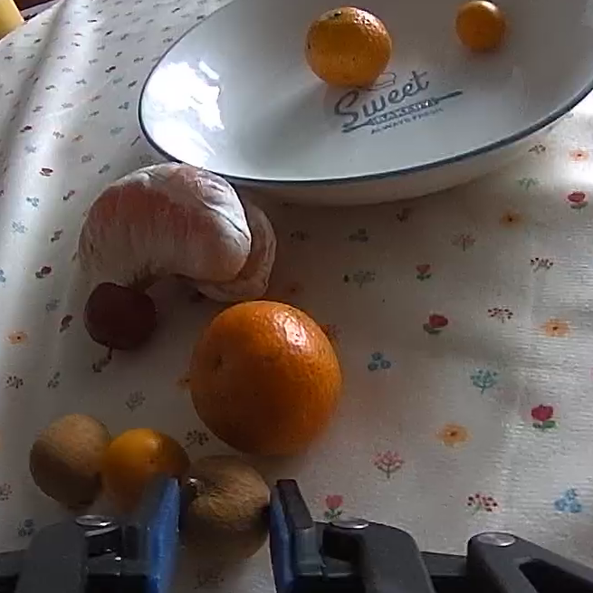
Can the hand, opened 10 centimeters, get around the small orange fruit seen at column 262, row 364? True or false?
True.
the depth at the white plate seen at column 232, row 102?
Around 31.4 centimeters.
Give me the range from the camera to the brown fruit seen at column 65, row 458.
Around 19.6 centimeters.
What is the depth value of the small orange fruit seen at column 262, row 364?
Around 17.5 centimeters.
